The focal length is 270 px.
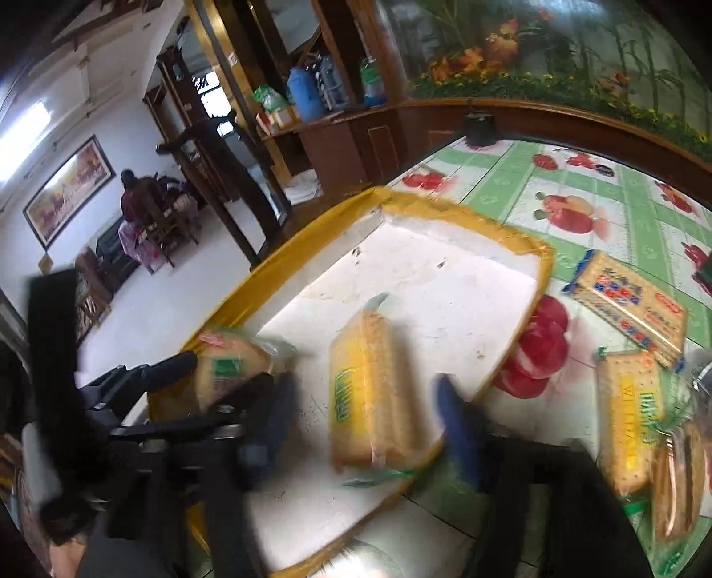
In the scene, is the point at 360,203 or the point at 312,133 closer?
the point at 360,203

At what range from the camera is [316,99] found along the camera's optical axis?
1210mm

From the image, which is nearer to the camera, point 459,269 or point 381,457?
point 381,457

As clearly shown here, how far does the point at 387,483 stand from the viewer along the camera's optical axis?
129 millimetres

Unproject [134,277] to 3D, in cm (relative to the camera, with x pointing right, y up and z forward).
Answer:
(-330.0, 41.4, 291.0)

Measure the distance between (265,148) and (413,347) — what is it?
2142 mm

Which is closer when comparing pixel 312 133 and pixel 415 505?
pixel 415 505

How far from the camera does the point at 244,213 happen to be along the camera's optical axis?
271.2 cm

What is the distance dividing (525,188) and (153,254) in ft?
11.24

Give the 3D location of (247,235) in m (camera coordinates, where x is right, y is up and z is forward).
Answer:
(-1.039, 0.638, 2.255)

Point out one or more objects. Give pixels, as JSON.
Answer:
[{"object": "green fruit-print tablecloth", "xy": [624, 194]}, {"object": "blue-edged rectangular cracker box", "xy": [627, 303]}]

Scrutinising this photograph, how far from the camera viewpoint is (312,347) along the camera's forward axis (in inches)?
8.26

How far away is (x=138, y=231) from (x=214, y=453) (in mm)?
3273

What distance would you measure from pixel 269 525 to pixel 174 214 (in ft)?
10.39

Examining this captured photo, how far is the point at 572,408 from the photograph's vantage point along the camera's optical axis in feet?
0.40

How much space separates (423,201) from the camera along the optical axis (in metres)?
0.23

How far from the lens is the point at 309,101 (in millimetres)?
1204

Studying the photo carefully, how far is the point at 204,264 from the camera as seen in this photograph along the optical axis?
219.6 cm
